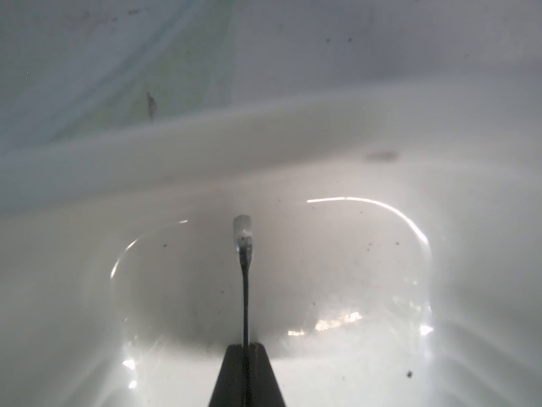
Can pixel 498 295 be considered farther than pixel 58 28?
Yes

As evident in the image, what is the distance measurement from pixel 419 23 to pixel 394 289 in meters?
0.085

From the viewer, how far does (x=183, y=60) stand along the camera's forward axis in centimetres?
7.6

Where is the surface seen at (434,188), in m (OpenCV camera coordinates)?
(0.055, -0.005, 0.084)

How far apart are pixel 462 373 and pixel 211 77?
14.6cm

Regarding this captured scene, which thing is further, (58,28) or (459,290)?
(459,290)

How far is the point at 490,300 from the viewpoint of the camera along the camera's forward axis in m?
0.093

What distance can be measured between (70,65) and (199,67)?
0.045 metres

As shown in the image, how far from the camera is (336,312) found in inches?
3.73

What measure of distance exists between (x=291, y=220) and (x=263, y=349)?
4.8cm

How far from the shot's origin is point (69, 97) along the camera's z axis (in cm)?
7.5

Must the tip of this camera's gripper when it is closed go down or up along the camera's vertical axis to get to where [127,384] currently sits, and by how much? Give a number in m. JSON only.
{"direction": "down", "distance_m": 0.024}

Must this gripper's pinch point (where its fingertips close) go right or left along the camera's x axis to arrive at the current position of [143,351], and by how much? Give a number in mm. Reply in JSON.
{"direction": "left", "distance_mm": 47}

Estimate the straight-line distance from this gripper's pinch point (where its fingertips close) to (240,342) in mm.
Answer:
4

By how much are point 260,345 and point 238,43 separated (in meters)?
0.102

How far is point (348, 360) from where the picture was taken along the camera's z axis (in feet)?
0.325

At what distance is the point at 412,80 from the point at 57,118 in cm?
12.3

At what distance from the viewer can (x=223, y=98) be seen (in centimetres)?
7.8

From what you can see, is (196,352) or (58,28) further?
(196,352)

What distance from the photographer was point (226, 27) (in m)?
0.075

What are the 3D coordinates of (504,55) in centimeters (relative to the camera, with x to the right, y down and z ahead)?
(7.1, -4.3, 8.1)

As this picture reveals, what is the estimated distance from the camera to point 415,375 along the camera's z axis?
3.98 inches

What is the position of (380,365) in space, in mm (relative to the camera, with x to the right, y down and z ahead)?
(46, 65, 100)

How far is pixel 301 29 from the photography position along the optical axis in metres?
0.077

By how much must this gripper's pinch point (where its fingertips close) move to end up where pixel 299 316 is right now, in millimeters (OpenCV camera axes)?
(22, -10, 2)
